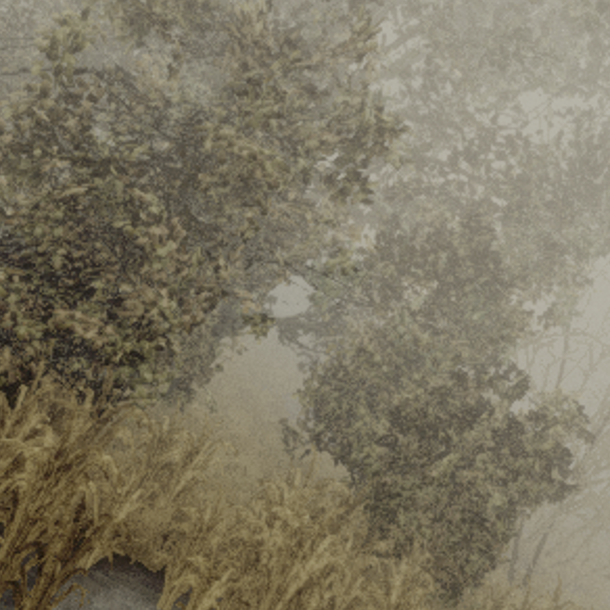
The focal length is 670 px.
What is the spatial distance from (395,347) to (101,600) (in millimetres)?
6467

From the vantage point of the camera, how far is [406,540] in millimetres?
10273

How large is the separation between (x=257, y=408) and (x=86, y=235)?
11642 mm

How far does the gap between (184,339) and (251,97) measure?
20.9 ft

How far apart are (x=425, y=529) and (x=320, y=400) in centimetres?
330

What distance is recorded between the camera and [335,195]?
320 inches

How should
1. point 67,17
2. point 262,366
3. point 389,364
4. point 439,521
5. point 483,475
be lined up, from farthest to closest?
1. point 262,366
2. point 389,364
3. point 439,521
4. point 483,475
5. point 67,17

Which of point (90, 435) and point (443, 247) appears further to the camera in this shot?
point (443, 247)

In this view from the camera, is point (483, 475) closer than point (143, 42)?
No

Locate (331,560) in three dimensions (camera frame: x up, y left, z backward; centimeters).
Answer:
(-287, -31, -775)

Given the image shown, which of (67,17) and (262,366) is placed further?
(262,366)

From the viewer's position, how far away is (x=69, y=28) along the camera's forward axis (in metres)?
7.02

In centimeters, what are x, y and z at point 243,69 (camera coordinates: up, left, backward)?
(261, 67, -727)

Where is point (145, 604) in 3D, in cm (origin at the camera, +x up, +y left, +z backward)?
(-334, 178, -781)

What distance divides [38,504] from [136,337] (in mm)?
2020

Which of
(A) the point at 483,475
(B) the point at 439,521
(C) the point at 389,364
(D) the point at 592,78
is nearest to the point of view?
(A) the point at 483,475

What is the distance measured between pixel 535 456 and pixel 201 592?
6066 millimetres

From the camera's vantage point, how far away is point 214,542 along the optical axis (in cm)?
764

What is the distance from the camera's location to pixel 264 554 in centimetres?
817

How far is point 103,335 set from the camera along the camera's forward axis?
26.1 ft

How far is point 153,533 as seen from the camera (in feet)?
28.1

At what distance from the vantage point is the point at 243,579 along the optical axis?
25.1 ft

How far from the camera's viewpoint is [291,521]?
25.0ft
